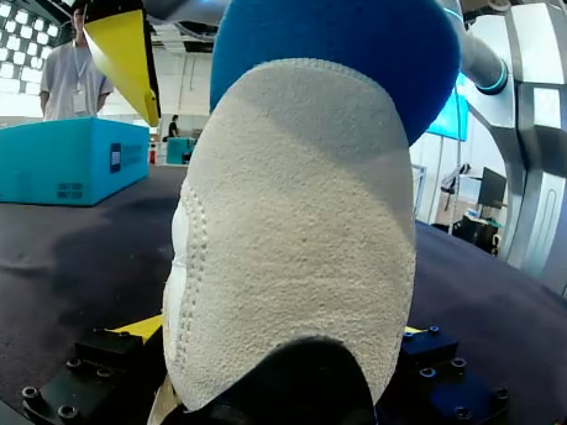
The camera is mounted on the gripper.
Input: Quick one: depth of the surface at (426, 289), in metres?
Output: 0.221 m
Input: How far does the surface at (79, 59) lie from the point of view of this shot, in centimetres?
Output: 80.4 cm
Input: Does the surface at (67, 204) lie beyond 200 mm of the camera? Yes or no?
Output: yes
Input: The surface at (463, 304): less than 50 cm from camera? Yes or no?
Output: yes
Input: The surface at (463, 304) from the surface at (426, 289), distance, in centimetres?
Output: 4.3 cm
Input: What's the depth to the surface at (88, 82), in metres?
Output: 0.871 m
